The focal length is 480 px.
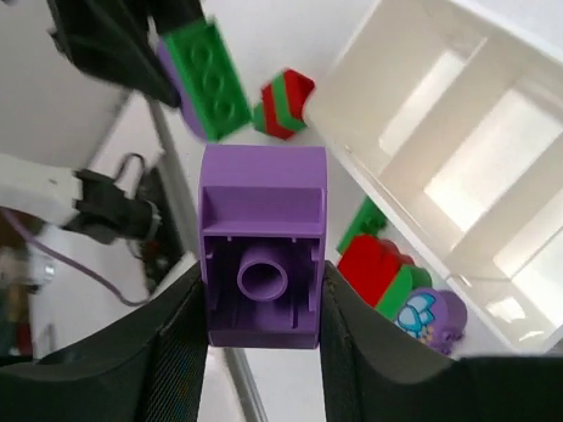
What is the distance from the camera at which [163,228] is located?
73.1 centimetres

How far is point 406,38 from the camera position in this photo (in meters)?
0.407

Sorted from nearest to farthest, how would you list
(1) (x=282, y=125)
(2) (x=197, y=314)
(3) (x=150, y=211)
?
(2) (x=197, y=314), (1) (x=282, y=125), (3) (x=150, y=211)

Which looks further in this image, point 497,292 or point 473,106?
point 473,106

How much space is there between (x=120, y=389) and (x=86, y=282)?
0.929 m

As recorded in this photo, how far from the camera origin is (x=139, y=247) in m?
0.766

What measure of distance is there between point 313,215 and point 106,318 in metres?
0.797

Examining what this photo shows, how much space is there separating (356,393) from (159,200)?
0.717 meters

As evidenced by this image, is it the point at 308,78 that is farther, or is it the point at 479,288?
the point at 308,78

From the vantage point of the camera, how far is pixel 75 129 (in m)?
0.963

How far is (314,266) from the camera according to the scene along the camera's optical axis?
128 mm

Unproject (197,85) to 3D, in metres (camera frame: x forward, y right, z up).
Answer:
(0.269, -0.047, 0.070)

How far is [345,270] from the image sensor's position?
42.9cm

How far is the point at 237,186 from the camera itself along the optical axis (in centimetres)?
11.5

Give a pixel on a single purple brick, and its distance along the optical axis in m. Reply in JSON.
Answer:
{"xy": [263, 246], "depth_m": 0.126}

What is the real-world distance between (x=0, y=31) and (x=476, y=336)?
829 mm

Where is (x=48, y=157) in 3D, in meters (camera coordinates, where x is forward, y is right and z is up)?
(0.986, -0.483, 0.111)

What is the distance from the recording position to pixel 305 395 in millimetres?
475
